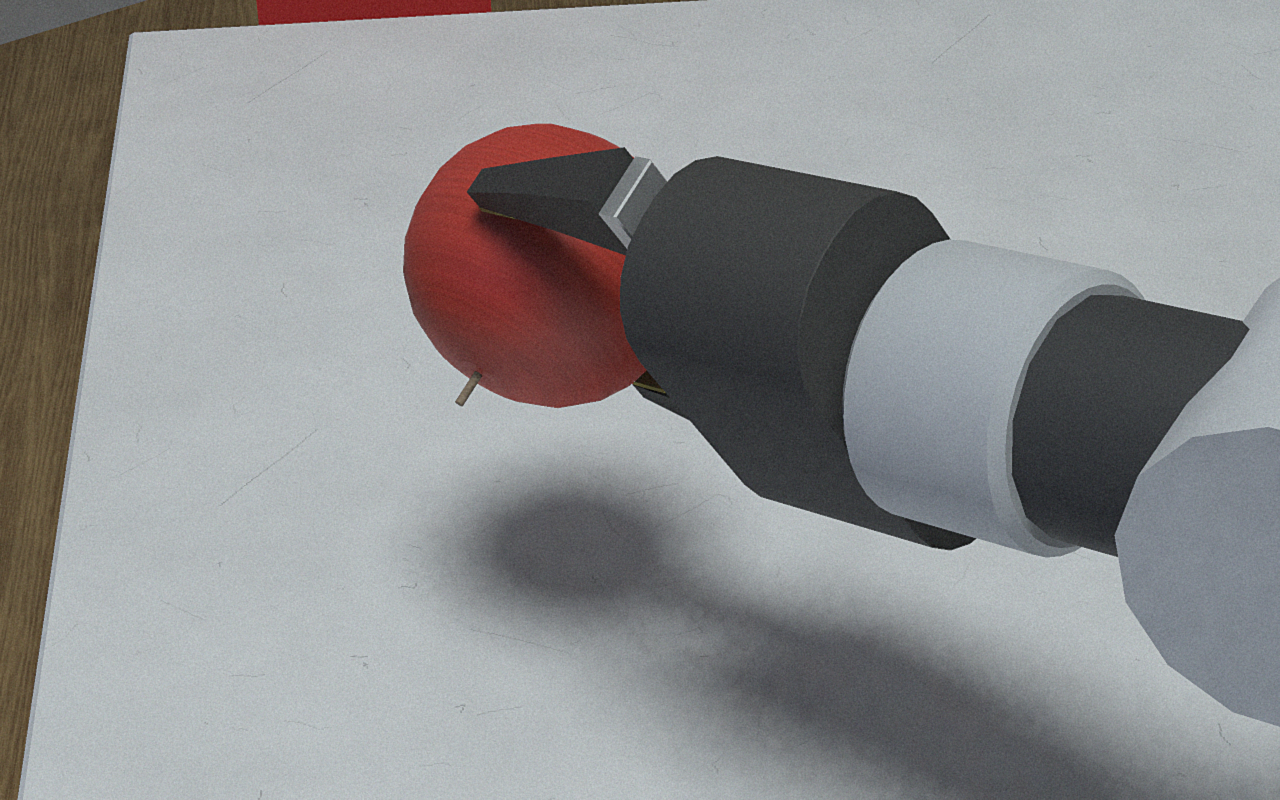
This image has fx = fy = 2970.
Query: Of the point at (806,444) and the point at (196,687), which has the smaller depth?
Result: The point at (806,444).
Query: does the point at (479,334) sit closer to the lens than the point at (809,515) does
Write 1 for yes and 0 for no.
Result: 1
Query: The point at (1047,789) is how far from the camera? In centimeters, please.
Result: Approximately 82.6 centimeters.
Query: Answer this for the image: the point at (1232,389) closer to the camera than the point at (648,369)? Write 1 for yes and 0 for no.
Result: 1
